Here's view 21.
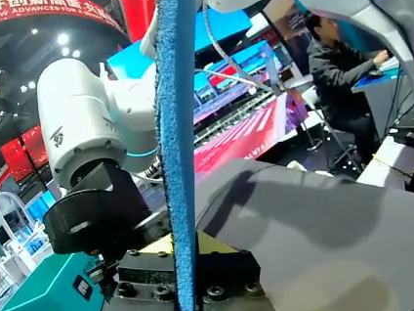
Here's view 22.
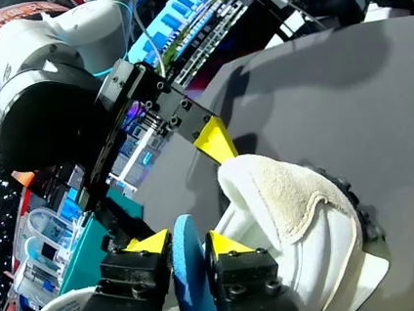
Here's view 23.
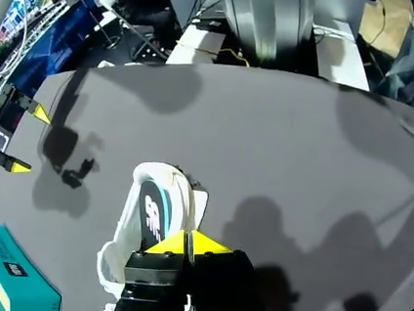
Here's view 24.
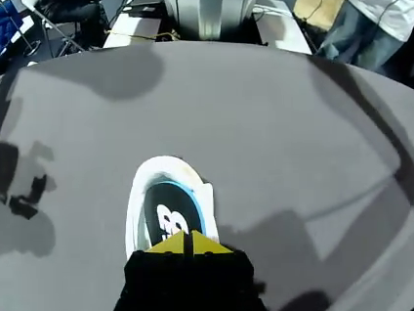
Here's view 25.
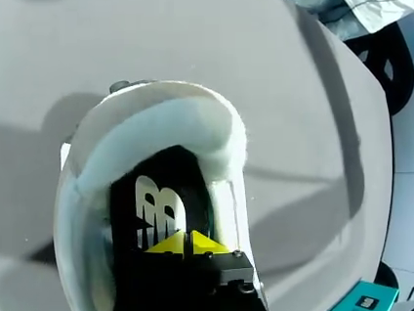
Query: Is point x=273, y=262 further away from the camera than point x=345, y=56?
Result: No.
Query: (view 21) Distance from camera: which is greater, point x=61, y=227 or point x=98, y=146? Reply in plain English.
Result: My answer is point x=98, y=146.
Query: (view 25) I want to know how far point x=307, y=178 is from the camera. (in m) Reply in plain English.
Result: Around 0.243 metres.
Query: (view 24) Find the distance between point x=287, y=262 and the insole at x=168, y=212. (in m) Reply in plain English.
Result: Around 0.183 metres.
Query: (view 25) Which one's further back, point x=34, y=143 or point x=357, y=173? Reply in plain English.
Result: The more distant is point x=357, y=173.
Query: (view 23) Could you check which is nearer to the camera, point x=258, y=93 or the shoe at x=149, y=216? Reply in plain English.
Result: The shoe at x=149, y=216 is nearer.
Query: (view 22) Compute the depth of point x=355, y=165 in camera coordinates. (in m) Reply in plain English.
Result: Roughly 0.145 metres from the viewpoint.
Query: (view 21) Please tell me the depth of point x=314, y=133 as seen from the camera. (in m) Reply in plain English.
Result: 2.461 metres from the camera.
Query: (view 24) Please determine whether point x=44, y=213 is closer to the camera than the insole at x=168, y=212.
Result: No.
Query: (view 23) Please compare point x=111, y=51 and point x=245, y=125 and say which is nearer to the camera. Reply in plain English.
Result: Point x=245, y=125 is closest.
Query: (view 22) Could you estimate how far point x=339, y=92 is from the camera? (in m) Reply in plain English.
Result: The camera is 0.201 metres from point x=339, y=92.
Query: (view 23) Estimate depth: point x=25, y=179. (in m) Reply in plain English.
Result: It's 0.448 metres away.
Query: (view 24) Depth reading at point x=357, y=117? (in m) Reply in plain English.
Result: Roughly 0.324 metres.
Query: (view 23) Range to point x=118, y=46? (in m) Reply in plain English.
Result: Somewhere near 1.976 metres.
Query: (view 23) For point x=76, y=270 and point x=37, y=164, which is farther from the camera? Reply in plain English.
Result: Point x=37, y=164 sits farther back.
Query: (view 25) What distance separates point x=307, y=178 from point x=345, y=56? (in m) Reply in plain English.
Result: I get 0.337 metres.
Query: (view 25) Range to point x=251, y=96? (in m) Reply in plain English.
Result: It's roughly 0.206 metres from the lens.
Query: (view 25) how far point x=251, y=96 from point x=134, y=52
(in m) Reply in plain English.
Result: Just about 0.122 metres.
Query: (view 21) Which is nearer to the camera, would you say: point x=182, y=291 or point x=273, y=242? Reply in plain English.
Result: Should be point x=182, y=291.
